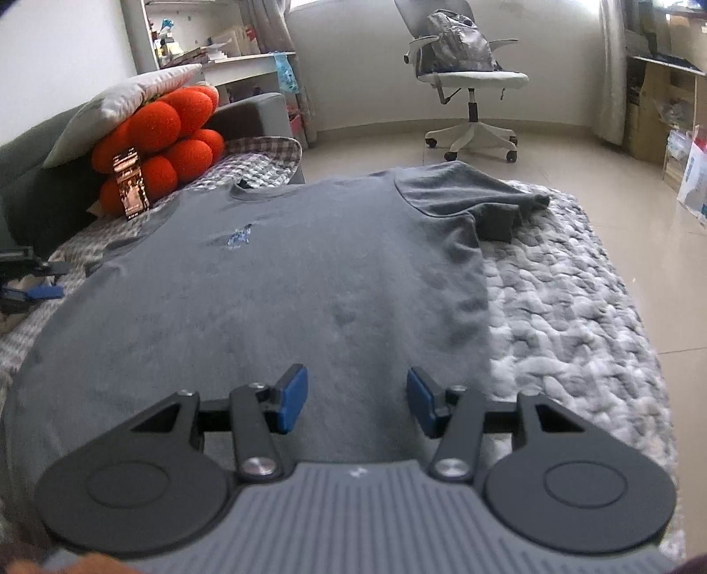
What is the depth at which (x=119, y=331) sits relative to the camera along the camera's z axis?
26.2cm

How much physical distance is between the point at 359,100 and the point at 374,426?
7.958ft

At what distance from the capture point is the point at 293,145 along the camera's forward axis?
2.644ft

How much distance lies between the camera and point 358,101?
2091mm

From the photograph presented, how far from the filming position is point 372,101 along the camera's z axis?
2.08 metres

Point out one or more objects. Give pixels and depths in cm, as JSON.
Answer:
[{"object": "grey T-shirt", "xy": [287, 265], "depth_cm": 28.8}, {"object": "orange ball cushion", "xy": [176, 149], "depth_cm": 65.0}, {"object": "office chair", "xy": [469, 80], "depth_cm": 128.0}, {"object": "phone", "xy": [131, 183], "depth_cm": 57.9}, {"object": "white pillow", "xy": [115, 102], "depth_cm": 49.4}]

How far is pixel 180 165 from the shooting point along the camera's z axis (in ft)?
2.14

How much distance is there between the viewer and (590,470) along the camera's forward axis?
4.6cm

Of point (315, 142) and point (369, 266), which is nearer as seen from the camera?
point (369, 266)

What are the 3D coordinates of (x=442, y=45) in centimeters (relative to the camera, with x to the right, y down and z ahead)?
(44.2, -128.8, 129.9)

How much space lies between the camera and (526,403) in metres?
0.08

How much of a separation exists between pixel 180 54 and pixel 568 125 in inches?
100.58

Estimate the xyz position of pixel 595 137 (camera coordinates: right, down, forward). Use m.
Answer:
(1.830, -1.208, 1.803)

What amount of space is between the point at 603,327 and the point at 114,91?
0.95 metres

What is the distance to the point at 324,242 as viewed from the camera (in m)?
0.30

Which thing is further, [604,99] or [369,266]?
[604,99]

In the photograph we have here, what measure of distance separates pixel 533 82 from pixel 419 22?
970mm

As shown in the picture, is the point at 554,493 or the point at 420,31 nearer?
the point at 554,493
